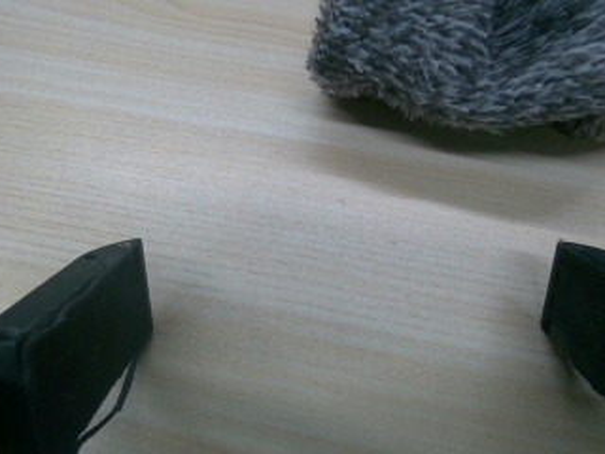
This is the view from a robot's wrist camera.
From where the camera sits, does pixel (197, 142) lie nearer than pixel (53, 394)?
=> No
How far is pixel (282, 324) to pixel (488, 86)?
=> 3.2 inches
Tell me if pixel (488, 86) is beyond 3 inches from the camera.
=> Yes
Depth reading at pixel (443, 324)?
=> 4.0 inches
Pixel (299, 144): how much farther than pixel (282, 324)?
=> 1.0 inches
